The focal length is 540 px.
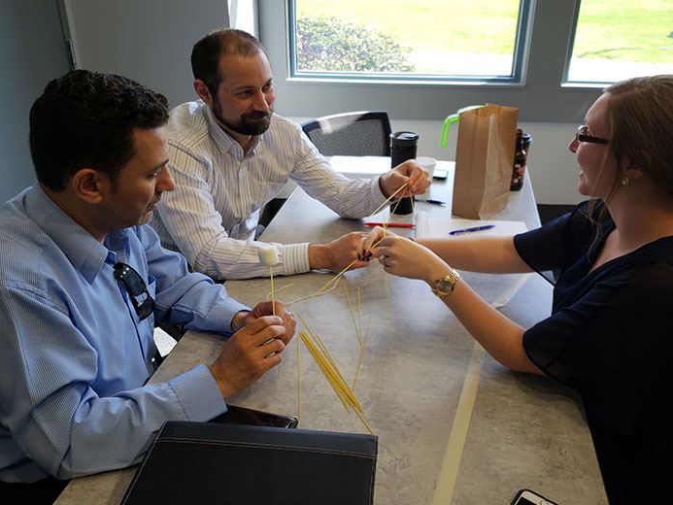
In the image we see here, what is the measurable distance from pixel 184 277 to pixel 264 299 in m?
0.23

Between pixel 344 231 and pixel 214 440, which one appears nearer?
pixel 214 440

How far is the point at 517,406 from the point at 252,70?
1.36 meters

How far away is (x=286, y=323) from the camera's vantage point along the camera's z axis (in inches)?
49.7

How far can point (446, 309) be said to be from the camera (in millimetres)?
1429

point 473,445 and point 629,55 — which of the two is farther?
point 629,55

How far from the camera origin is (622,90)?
1.13 metres

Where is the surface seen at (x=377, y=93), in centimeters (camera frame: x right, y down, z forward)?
(28, -110, 370)

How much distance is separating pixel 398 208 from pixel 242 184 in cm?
60

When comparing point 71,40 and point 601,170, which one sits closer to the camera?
point 601,170

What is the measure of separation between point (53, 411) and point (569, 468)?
909 millimetres

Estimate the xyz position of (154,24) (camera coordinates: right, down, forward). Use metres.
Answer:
(-1.08, -1.35, 3.22)

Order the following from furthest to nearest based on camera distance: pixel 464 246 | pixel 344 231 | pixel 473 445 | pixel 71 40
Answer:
pixel 71 40
pixel 344 231
pixel 464 246
pixel 473 445

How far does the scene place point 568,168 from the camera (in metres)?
3.84

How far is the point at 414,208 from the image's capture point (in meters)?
2.05

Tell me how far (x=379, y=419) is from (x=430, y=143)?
3.04 meters

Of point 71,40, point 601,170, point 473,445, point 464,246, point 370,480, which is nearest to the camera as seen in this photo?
point 370,480

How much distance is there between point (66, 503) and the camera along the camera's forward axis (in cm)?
89

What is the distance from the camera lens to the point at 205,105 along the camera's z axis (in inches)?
76.8

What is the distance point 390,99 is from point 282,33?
85 cm

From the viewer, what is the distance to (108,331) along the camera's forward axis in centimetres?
114

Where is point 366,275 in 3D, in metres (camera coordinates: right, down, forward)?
(0.09, 0.07, 1.61)

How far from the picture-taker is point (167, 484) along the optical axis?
0.79 metres
